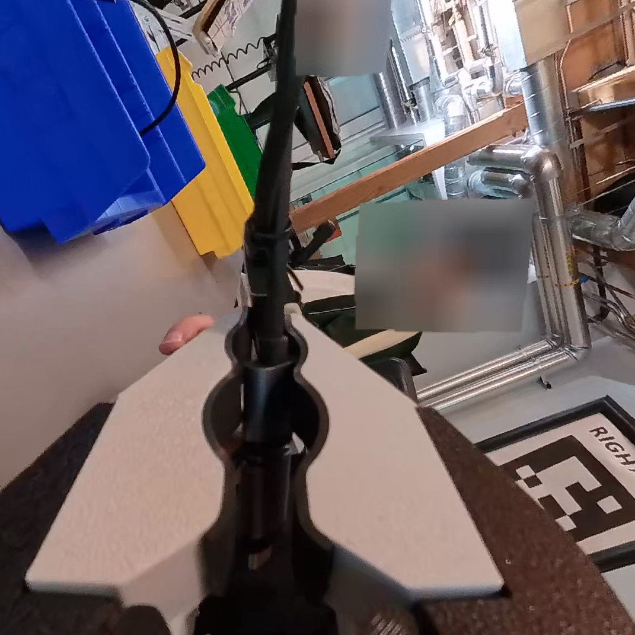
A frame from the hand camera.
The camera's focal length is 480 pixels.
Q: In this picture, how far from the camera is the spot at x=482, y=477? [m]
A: 0.081 m
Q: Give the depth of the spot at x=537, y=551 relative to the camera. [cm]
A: 6.9 cm
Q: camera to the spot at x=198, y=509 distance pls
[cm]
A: 7.0 cm
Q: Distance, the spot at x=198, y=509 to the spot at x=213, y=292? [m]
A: 0.685 m
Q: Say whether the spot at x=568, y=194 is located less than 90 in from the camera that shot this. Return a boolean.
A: False
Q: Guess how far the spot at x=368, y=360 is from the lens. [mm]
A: 1437 mm
